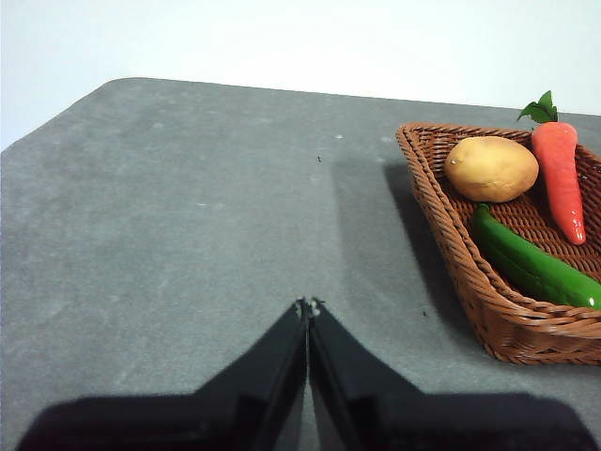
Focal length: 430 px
- The brown wicker basket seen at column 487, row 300 or the dark-green pepper — which is the hand nearer to?
- the brown wicker basket
- How far must the arm move sideways so the gripper is aligned with the red-orange carrot? (in centimeters)
- 22.7 cm to the right
- Looking down the gripper's axis, how far ahead of the tips is the red-orange carrot? (in centimeters)
- 27.4 cm
